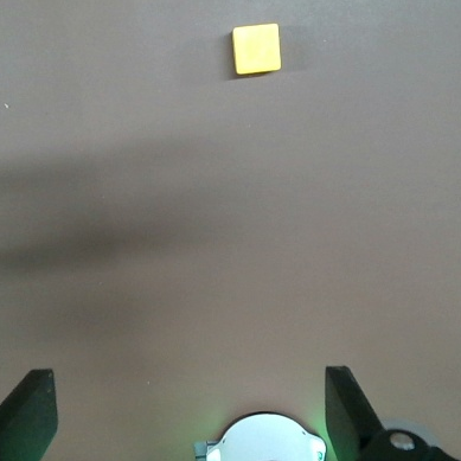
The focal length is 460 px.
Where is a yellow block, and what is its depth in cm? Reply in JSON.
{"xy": [256, 40], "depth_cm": 51.0}
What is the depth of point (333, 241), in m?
0.62
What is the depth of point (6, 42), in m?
0.55
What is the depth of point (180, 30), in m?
0.55
